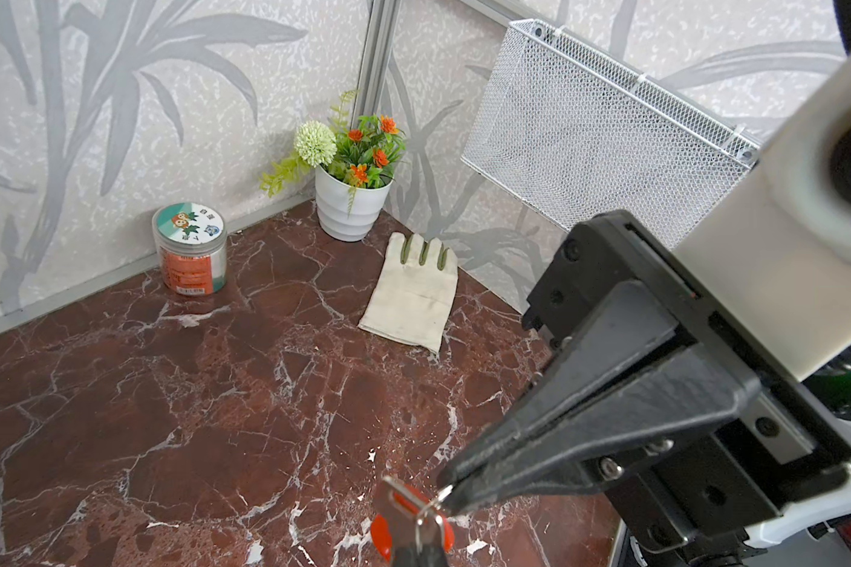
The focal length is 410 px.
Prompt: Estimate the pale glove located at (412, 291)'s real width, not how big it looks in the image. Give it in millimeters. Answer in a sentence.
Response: The breadth of the pale glove located at (412, 291) is about 132 mm.

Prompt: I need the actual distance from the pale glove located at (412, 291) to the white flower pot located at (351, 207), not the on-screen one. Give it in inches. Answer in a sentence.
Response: The distance of the pale glove located at (412, 291) from the white flower pot located at (351, 207) is about 6.3 in.

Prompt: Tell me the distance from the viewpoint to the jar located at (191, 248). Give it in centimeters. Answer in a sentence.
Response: The range from the camera to the jar located at (191, 248) is 50.5 cm.

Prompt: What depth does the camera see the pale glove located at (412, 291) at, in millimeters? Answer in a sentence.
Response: Seen from the camera, the pale glove located at (412, 291) lies at a depth of 692 mm.

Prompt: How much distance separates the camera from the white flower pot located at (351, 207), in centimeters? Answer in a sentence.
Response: The estimated depth of the white flower pot located at (351, 207) from the camera is 66.1 cm.

